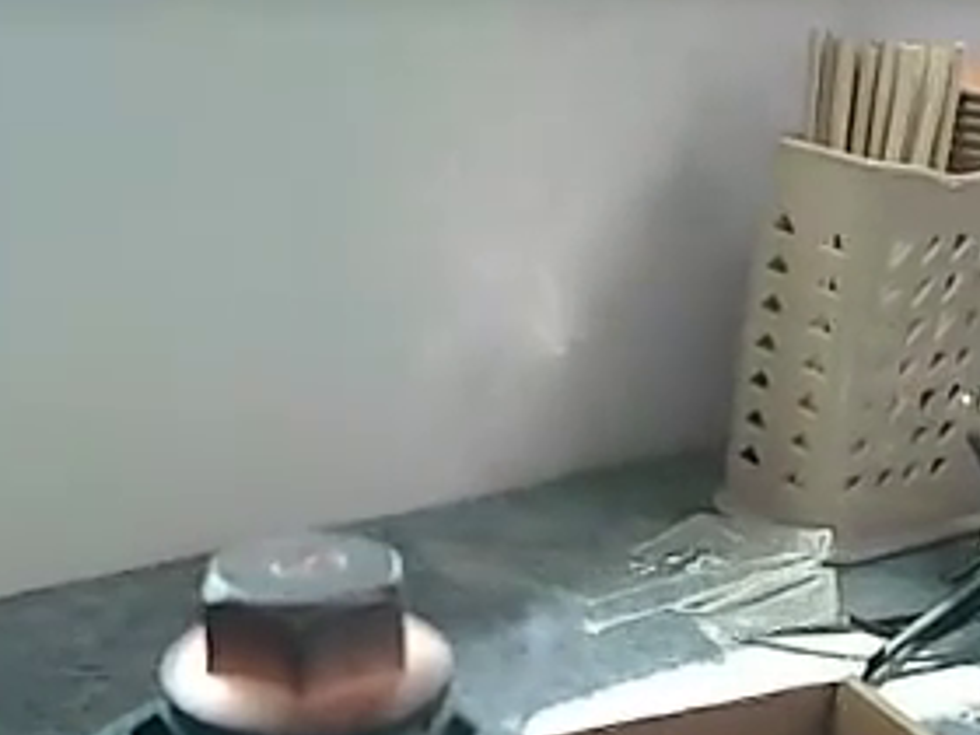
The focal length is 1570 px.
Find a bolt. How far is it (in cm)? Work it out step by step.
Location: (302, 607)
Edge pixels: (206, 622), (401, 608)
Size in pixels = √((401 - 206)² + (622 - 608)²) = 196 px
Real size ≈ 1.4 cm
Depth = focal length × real size / size in pixels = 1570 × 1.4 / 196 = 11.2 cm
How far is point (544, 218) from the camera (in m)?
0.622
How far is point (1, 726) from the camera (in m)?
0.473
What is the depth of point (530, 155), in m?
0.608
